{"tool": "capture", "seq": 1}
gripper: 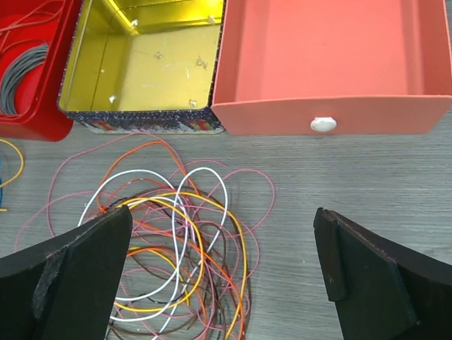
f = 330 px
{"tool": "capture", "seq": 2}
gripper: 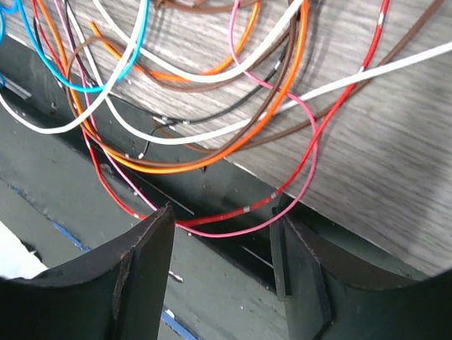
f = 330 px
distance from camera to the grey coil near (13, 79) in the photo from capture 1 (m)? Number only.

0.429

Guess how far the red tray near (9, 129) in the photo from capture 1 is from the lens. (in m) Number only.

0.371

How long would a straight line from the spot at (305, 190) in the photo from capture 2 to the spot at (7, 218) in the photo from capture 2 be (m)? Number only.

0.239

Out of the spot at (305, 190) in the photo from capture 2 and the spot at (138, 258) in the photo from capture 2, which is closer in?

spot at (138, 258) in the photo from capture 2

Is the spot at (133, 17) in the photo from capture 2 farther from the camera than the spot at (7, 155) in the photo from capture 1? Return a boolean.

False

